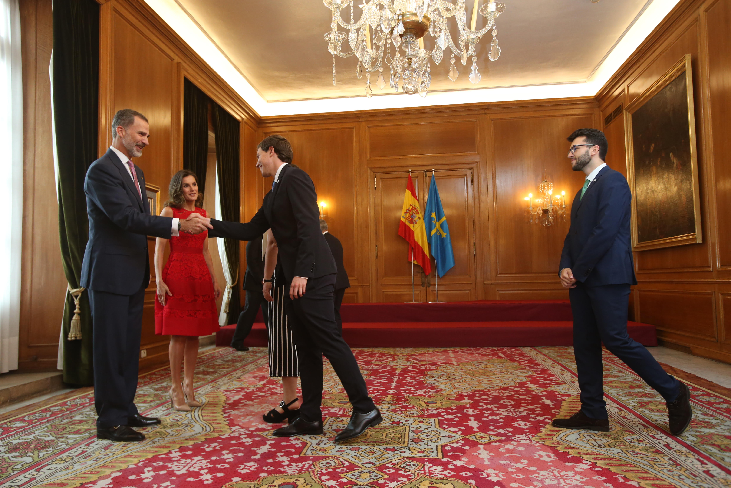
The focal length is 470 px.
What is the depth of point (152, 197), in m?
5.035
